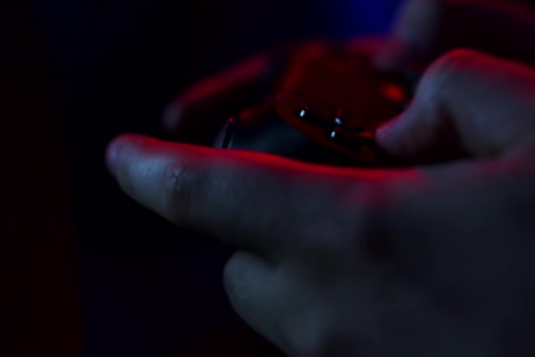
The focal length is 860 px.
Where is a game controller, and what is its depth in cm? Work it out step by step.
Location: (322, 108)
Edge pixels: (215, 138), (412, 85)
Span in the image = sqrt((412 - 215)^2 + (138 - 85)^2) = 204 px
Actual span ≈ 6.0 cm
Depth = focal length * actual span / span in the image = 860 * 6.0 / 204 = 25.3 cm
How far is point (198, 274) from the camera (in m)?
0.30
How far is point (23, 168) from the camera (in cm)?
32.2
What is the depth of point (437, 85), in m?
0.20
